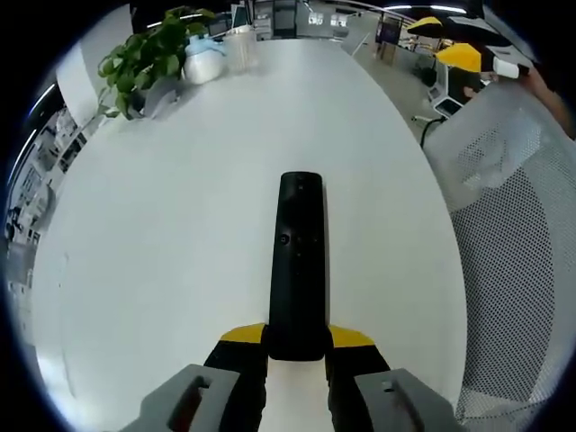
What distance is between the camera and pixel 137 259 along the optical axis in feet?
0.476

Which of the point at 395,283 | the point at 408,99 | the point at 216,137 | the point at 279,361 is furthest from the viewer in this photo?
the point at 408,99

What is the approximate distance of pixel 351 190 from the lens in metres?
0.177

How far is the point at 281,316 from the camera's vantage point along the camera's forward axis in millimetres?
111

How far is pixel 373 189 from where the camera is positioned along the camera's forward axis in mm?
178

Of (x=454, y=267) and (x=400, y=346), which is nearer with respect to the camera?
(x=400, y=346)

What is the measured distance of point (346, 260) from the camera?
0.148 metres

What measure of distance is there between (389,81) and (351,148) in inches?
114.09

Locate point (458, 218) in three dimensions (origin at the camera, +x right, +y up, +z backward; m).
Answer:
(0.265, 0.020, -0.230)

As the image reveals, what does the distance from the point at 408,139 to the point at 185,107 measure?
0.413 meters

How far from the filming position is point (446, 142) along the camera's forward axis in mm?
177

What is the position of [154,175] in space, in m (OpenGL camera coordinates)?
(-0.193, 0.075, -0.195)

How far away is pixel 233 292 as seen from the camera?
0.137 meters

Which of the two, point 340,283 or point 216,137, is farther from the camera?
point 216,137

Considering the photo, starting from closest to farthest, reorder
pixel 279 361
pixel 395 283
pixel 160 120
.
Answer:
pixel 279 361 → pixel 395 283 → pixel 160 120

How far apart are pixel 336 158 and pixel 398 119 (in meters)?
0.175

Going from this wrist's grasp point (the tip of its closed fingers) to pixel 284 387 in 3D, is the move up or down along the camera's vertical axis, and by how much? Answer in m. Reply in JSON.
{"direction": "down", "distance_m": 0.065}

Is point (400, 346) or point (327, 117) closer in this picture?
point (400, 346)

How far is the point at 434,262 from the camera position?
144mm

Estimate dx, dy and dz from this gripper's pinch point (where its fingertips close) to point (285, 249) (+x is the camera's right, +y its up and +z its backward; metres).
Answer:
(-0.005, 0.038, -0.004)

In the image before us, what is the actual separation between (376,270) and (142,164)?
0.340 metres

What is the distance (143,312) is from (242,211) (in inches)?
5.60

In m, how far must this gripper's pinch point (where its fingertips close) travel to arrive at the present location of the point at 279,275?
0.023

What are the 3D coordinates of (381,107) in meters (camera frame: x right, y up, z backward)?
(0.148, 0.219, -0.262)

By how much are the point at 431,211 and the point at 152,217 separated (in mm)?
306

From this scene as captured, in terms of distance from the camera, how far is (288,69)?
35.1 centimetres

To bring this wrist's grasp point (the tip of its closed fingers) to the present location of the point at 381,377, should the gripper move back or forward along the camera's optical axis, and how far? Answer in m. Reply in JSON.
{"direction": "back", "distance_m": 0.074}
